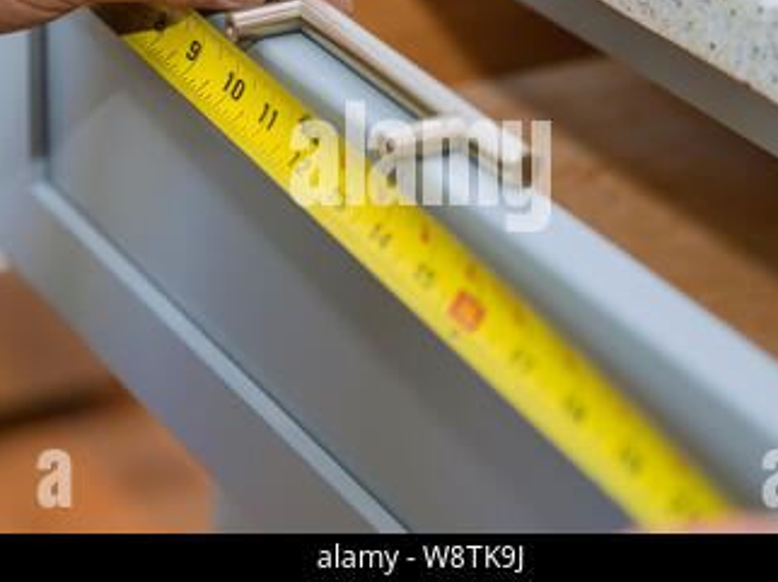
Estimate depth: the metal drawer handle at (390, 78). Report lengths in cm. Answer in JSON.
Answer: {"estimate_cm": 68.7}
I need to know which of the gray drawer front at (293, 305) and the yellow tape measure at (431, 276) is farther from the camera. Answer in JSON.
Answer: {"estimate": "gray drawer front"}
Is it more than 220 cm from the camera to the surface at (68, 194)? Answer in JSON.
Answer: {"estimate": false}
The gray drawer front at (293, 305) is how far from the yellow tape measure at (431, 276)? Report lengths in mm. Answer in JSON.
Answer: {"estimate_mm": 136}
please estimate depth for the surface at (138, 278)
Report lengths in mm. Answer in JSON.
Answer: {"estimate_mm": 876}
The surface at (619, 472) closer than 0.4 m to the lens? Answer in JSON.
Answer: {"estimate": false}
